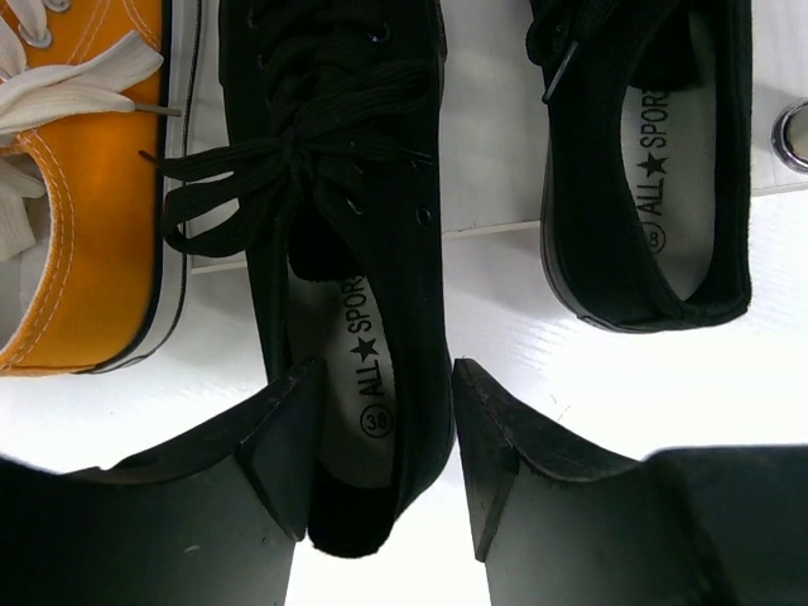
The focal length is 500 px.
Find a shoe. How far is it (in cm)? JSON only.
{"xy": [649, 190], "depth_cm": 18.5}
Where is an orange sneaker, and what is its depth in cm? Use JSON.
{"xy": [91, 289], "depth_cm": 16.8}
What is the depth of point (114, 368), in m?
0.194
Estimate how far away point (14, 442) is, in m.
0.294
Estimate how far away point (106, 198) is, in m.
0.174
